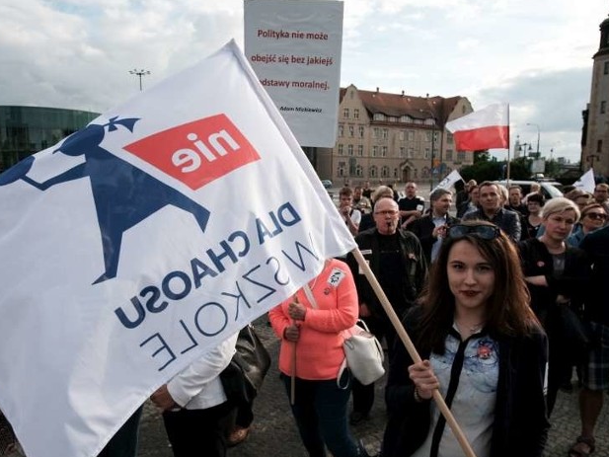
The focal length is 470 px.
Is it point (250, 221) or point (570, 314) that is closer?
point (250, 221)

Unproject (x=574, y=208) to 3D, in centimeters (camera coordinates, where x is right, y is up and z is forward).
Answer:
(211, 15, 370)

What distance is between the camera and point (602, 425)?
3994 mm

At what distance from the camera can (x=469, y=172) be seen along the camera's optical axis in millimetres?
51705

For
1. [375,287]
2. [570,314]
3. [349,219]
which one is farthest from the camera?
[349,219]

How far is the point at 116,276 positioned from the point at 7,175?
0.65 meters

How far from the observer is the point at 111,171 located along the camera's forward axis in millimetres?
1639

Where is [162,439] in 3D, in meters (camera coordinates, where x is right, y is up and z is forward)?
(-1.14, -1.69, 3.71)

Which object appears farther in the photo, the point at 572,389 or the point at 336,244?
the point at 572,389

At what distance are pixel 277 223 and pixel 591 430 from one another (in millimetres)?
3377

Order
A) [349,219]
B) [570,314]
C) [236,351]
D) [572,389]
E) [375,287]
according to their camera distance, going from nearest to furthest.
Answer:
[375,287] < [236,351] < [570,314] < [572,389] < [349,219]

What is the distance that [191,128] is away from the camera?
1.78 meters

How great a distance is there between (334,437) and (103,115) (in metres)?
2.14

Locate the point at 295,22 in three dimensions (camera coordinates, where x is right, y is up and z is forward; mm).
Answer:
(-79, 1782, 4094)

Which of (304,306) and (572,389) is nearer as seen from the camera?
(304,306)

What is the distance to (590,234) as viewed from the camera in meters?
3.74

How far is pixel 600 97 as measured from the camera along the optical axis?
5296 centimetres

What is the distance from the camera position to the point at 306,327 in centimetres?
285

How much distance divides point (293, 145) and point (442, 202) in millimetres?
4942

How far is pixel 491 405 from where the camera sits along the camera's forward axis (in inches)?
71.4

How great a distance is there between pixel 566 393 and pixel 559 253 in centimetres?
178

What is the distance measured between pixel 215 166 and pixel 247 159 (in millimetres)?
124

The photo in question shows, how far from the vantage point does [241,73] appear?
76.2 inches
